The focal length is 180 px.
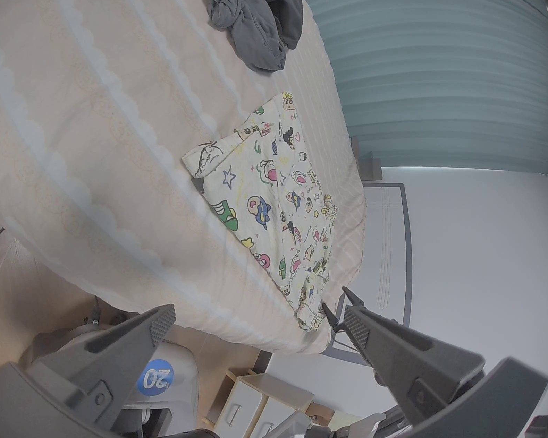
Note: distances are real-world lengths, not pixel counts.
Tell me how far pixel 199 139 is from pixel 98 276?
0.567 ft

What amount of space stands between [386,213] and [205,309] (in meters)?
1.525

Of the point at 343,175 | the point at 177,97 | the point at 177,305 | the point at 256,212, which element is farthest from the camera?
the point at 343,175

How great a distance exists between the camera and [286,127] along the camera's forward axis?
0.359m

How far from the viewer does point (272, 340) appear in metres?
0.361

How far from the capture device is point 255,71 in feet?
0.875

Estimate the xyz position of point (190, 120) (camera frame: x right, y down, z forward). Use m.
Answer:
(-0.090, -0.109, 0.169)

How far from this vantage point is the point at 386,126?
1.397 meters

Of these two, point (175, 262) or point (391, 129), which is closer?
point (175, 262)

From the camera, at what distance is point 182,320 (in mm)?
195

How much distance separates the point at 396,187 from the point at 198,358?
1905mm

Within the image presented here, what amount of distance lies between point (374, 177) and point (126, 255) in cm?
189.6

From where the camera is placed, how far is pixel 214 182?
17.8 centimetres

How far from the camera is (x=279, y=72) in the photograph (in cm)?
34.4

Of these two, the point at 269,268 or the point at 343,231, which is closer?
the point at 269,268

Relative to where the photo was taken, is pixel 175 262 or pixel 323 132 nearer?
pixel 175 262

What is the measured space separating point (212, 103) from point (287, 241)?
0.852 ft

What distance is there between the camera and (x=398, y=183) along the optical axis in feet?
4.905

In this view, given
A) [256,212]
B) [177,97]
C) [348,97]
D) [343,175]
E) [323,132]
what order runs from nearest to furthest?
1. [177,97]
2. [256,212]
3. [323,132]
4. [343,175]
5. [348,97]

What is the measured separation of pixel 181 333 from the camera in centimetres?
58.9

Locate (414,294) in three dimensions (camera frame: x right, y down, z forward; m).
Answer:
(0.860, 0.451, 0.890)

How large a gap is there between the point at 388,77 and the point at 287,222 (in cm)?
160.0

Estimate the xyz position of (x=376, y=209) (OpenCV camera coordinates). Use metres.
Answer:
(0.860, -0.080, 1.415)
